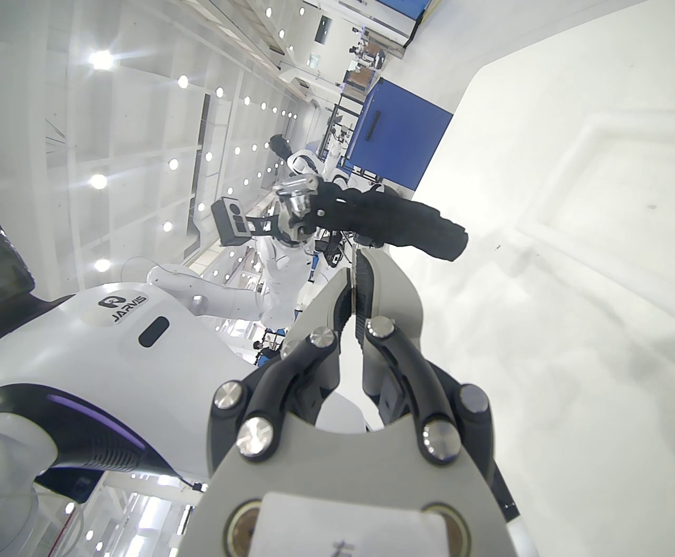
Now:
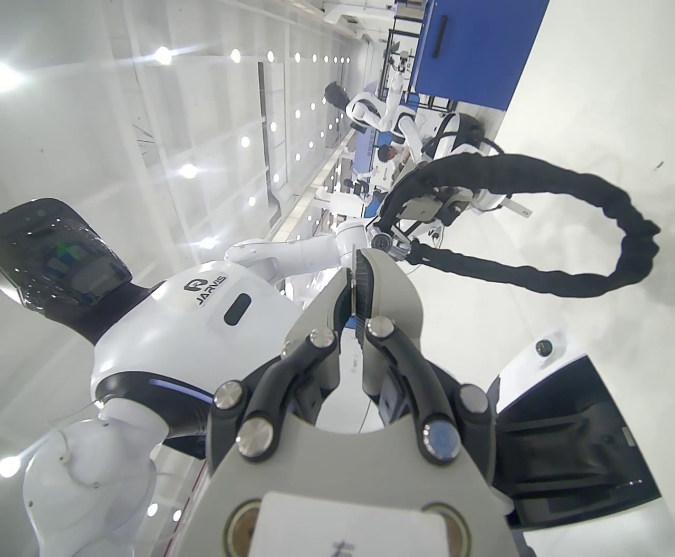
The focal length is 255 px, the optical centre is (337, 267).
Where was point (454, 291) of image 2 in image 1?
hidden
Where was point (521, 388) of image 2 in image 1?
hidden
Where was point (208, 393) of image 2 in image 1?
[111, 415]
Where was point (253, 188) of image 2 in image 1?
[172, 212]
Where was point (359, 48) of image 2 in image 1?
[306, 110]
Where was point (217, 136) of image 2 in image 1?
[143, 151]
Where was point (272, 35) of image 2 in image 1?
[226, 74]
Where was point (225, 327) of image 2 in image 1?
[139, 347]
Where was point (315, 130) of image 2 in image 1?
[252, 169]
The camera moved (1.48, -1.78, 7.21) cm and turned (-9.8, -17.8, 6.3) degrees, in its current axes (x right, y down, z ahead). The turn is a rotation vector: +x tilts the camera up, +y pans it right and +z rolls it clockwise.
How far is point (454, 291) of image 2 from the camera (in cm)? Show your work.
In image 1: hidden, so can't triangulate
Depth by eye ≈ 209.8 cm
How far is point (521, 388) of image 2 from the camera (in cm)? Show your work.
In image 1: hidden, so can't triangulate
Depth by eye ≈ 70.1 cm
